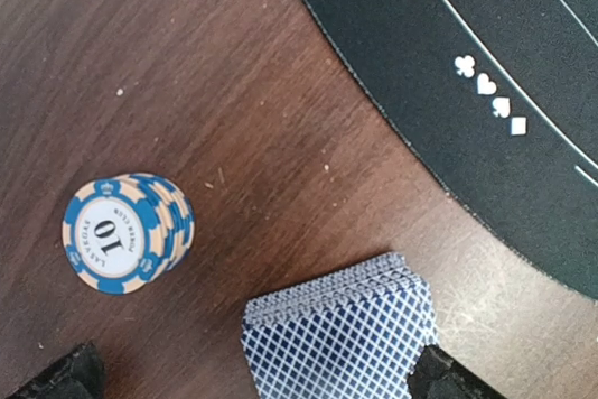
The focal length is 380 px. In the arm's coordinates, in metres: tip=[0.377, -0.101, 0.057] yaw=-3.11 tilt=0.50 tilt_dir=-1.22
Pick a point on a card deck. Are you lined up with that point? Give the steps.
Card deck: pixel (338, 346)
Spot straight below the gripper: (270, 337)
Error right in the picture ≈ 0.023 m
Error up in the picture ≈ -0.003 m
Picture right, in the arm's axes = (cos(yaw), sin(yaw)) = (cos(-3.11), sin(-3.11)) = (-1.000, -0.032)
Picture up, in the arm's axes = (-sin(yaw), cos(yaw)) = (0.032, -1.000)
Move = error right × picture right + error up × picture up = 0.023 × (-1.000, -0.032) + (-0.003) × (0.032, -1.000) = (-0.023, 0.002) m
New position = tip + move = (0.377, -0.101) + (-0.023, 0.002) = (0.354, -0.099) m
Length of the move = √((-0.023)² + 0.002²) = 0.023 m
Lined up (within 0.02 m)? 0.023 ≥ 0.02, so no
